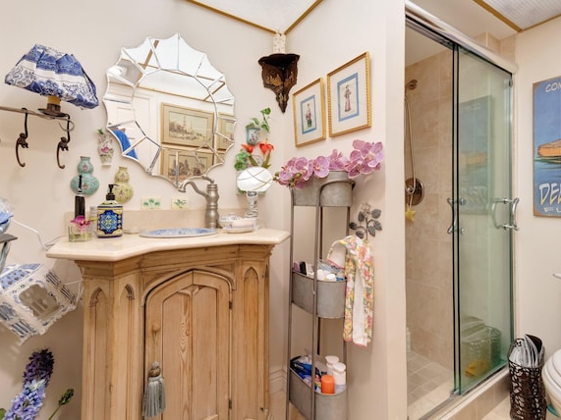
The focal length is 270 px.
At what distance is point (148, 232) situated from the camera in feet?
4.18

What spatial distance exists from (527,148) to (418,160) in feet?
2.05

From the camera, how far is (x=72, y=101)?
3.57ft

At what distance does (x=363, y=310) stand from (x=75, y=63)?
1.51 m

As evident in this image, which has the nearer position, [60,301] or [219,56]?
[60,301]

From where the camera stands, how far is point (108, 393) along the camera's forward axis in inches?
37.0

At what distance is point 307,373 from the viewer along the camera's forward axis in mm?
1302

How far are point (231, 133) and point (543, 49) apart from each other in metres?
1.95

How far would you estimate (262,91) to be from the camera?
1748mm

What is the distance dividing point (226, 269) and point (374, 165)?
762 millimetres

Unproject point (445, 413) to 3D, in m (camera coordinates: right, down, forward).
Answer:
(0.84, 1.03, 1.35)

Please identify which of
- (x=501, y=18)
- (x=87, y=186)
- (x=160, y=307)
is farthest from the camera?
(x=501, y=18)

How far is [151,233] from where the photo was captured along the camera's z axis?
4.02 feet

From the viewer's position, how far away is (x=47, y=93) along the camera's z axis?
1030 millimetres

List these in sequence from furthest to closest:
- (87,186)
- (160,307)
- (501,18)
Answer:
(501,18) → (87,186) → (160,307)

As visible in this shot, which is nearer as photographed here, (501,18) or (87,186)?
(87,186)

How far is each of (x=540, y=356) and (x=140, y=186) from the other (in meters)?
2.36

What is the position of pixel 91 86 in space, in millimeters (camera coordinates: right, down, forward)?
(-779, -510, 1155)

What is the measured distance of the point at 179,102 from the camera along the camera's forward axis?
1.47 m

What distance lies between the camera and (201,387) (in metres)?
1.15

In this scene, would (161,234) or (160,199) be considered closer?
(161,234)

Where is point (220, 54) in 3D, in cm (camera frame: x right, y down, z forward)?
(-35, -91, 161)

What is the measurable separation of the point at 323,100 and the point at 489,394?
1.91 m
